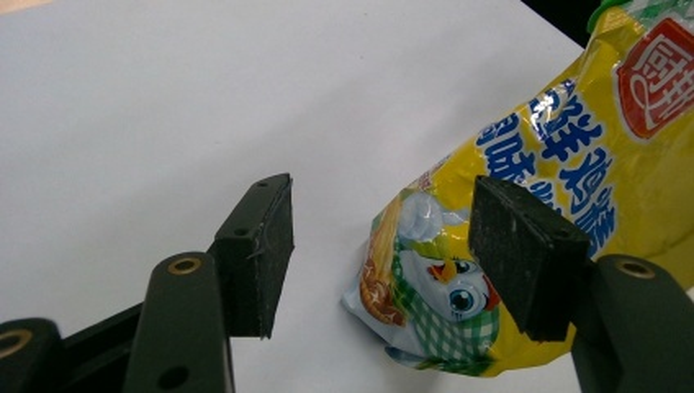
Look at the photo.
Prompt: In this picture, how far from the camera is the spot at (187, 153)? Report lengths in centimeters.
Response: 23 cm

Prompt: How far away does the spot at (626, 84) sit from the point where this was shot? Report lengths in centimeters.
Response: 12 cm

Prompt: Note to self: check how much farther the spot at (352, 374) is from the camera than the spot at (527, 249). Report lengths in centimeters.
Response: 12 cm

Prompt: Between the spot at (472, 85) and the spot at (626, 84), what's the distance? Report lengths in centimeters.
Response: 27 cm

